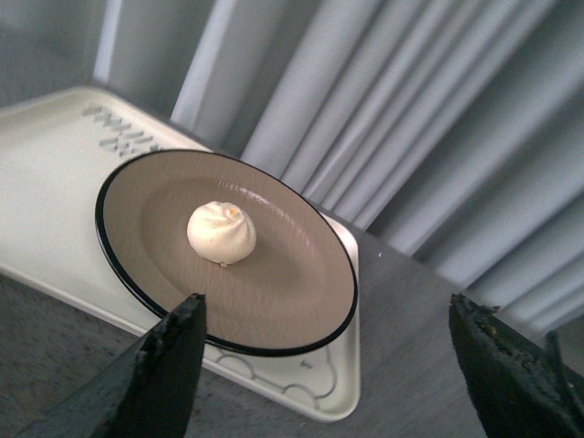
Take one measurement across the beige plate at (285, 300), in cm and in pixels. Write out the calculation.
True size ~ 20.8 cm
Edges: (102, 187), (351, 316)
Size in pixels = sqrt((351 - 102)**2 + (316 - 187)**2) = 280 px
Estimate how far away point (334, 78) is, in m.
0.43
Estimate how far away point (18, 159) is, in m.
0.28
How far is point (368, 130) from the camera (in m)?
0.45
